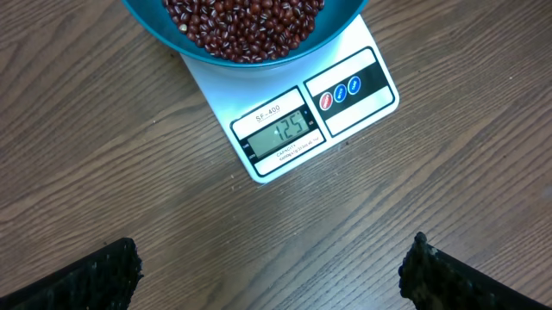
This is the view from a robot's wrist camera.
Straight-line range from the fingertips to the scale at 291,107: 16.6 cm.
